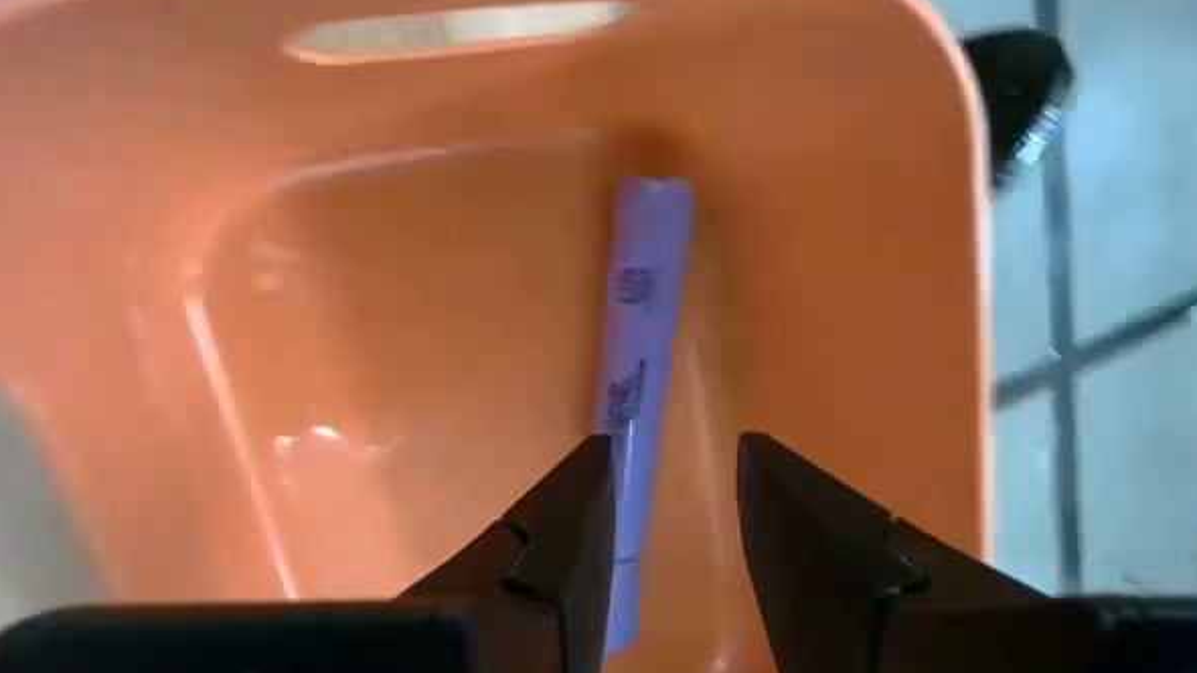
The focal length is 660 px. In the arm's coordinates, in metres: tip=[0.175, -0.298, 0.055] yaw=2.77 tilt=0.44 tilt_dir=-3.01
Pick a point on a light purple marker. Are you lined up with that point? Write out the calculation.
Light purple marker: pixel (634, 367)
Spot straight below the gripper: (567, 385)
Offset right in the picture ~ 0.012 m
Offset up in the picture ~ 0.007 m
Picture right, in the arm's axes = (cos(yaw), sin(yaw)) = (cos(2.77), sin(2.77)) = (-0.932, 0.363)
Picture up, in the arm's axes = (-sin(yaw), cos(yaw)) = (-0.363, -0.932)
Move = offset right * picture right + offset up * picture up = 0.012 * (-0.932, 0.363) + 0.007 * (-0.363, -0.932) = (-0.014, -0.002) m
New position = tip + move = (0.175, -0.298) + (-0.014, -0.002) = (0.161, -0.300) m
Length of the move = sqrt((-0.014)**2 + (-0.002)**2) = 0.014 m
Lined up (within 0.02 m)? 0.014 < 0.02, so yes
